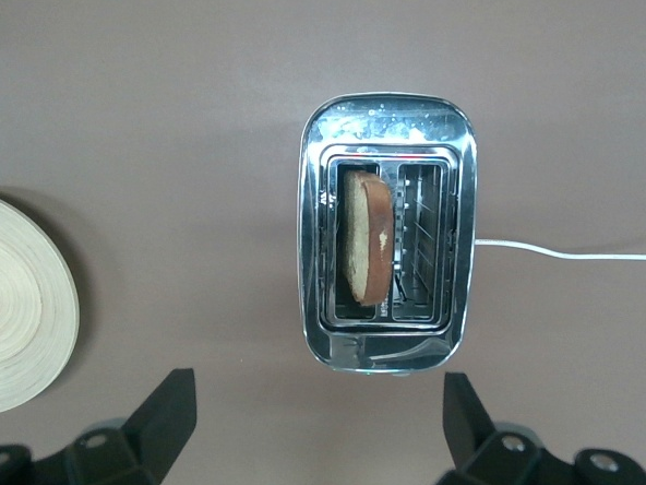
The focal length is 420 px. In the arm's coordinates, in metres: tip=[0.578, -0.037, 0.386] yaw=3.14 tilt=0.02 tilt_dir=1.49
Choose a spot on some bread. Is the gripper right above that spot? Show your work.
Bread: pixel (367, 263)
Spot straight below the gripper: (338, 260)
Error right in the image: about 0.024 m
Error up in the image: about 0.010 m
Image right, in the arm's axes = (cos(yaw), sin(yaw)) = (cos(3.14), sin(3.14)) = (-1.000, 0.002)
Image up, in the arm's axes = (-sin(yaw), cos(yaw)) = (-0.002, -1.000)
Move = error right * image right + error up * image up = 0.024 * (-1.000, 0.002) + 0.010 * (-0.002, -1.000) = (-0.024, -0.010) m
New position = tip + move = (0.578, -0.037) + (-0.024, -0.010) = (0.554, -0.047) m
Length of the move = sqrt((-0.024)^2 + (-0.010)^2) = 0.026 m
Lined up (within 0.02 m)? 0.026 >= 0.02, so no
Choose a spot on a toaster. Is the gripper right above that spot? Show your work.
Toaster: pixel (408, 139)
Spot straight below the gripper: (338, 260)
Error right in the image: about 0.061 m
Error up in the image: about 0.105 m
Image right, in the arm's axes = (cos(yaw), sin(yaw)) = (cos(3.14), sin(3.14)) = (-1.000, 0.002)
Image up, in the arm's axes = (-sin(yaw), cos(yaw)) = (-0.002, -1.000)
Move = error right * image right + error up * image up = 0.061 * (-1.000, 0.002) + 0.105 * (-0.002, -1.000) = (-0.061, -0.105) m
New position = tip + move = (0.578, -0.037) + (-0.061, -0.105) = (0.517, -0.142) m
Length of the move = sqrt((-0.061)^2 + (-0.105)^2) = 0.121 m
Lined up (within 0.02 m)? 0.121 >= 0.02, so no
